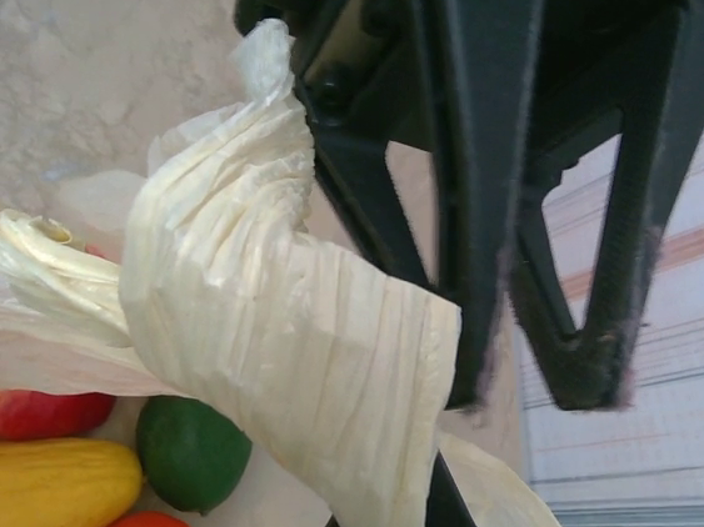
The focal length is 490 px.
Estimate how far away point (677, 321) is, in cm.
51.7
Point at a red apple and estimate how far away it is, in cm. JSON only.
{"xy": [30, 415], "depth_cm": 23.8}
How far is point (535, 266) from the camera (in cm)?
11.8
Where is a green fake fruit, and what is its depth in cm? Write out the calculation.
Pixel: (194, 453)
Edge pixels: (137, 421), (235, 486)
Size in pixels = √((235 − 137)² + (486 − 421)²) = 118 px
Actual size ≈ 6.6 cm
Depth = focal length × actual size / size in pixels = 490 × 6.6 / 118 = 27.4 cm
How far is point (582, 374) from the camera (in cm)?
10.1
